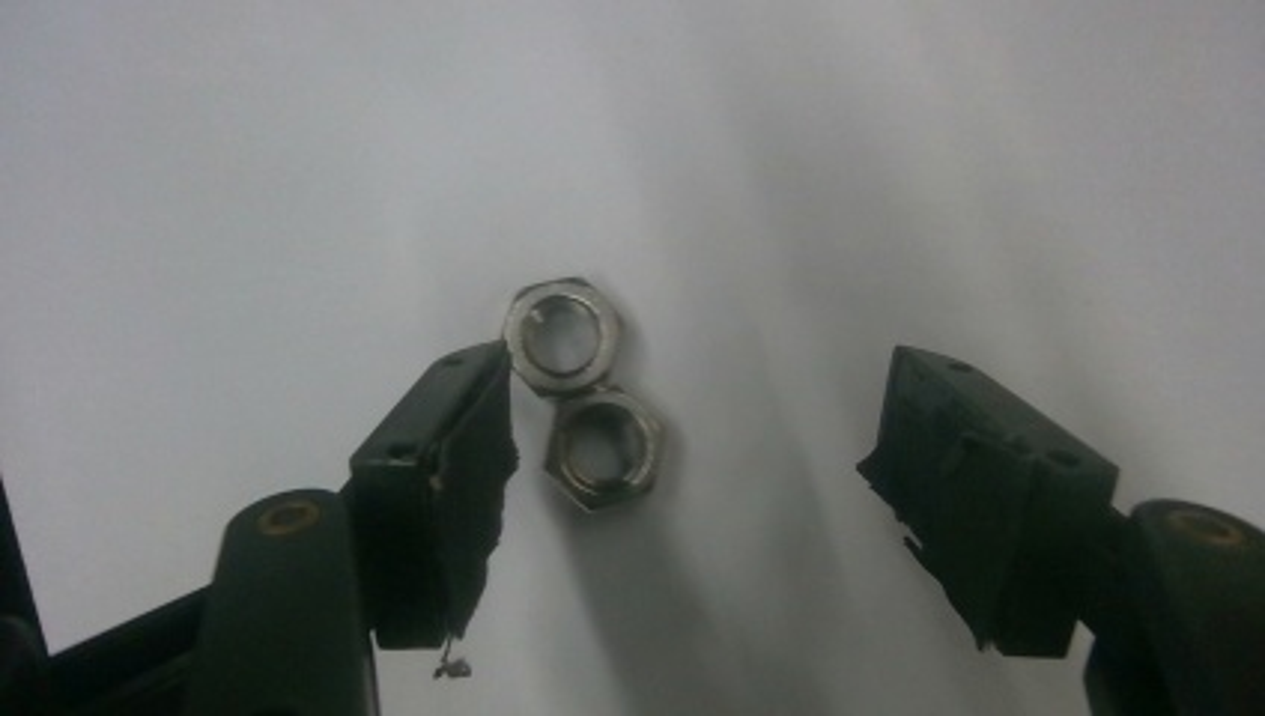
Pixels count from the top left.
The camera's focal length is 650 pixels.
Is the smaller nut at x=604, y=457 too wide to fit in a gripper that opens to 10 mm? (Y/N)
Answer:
Y.
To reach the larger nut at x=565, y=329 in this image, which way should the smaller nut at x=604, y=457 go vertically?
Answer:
up
